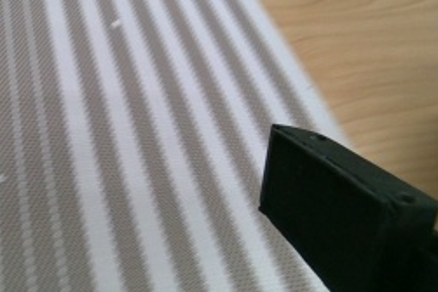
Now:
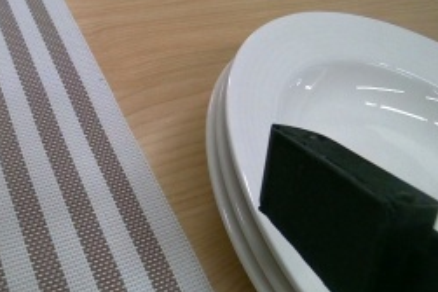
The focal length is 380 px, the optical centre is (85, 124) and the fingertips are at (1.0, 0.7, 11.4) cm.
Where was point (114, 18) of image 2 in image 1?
[312, 28]
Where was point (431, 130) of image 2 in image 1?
out of view
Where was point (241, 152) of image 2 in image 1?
out of view
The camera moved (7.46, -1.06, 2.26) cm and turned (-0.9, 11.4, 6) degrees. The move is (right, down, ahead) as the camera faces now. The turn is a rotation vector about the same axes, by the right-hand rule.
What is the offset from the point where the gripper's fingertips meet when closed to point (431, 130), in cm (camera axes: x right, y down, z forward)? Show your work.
Match in image 1: out of view, so can't triangulate
Estimated depth ~ 21.2 cm
Right of the camera ~ 19.5 cm
Down from the camera ~ 0.3 cm
Offset = (right, down, depth) - fingertips = (19.5, 0.3, 21.2) - (1.0, 0.7, 11.4) = (18.5, -0.4, 9.8) cm
Between the fingers? no
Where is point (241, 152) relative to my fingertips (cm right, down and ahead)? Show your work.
Match in image 1: out of view, so can't triangulate
Estimated depth ~ 14.4 cm
Right of the camera = (x - centre x) * depth / focal length = (241 - 85) * 14.4 / 380 = 5.9 cm
Down from the camera = (y - centre y) * depth / focal length = (152 - 124) * 14.4 / 380 = 1.1 cm
Offset = (right, down, depth) - fingertips = (5.9, 1.1, 14.4) - (1.0, 0.7, 11.4) = (4.9, 0.4, 3.0) cm
Between the fingers? no
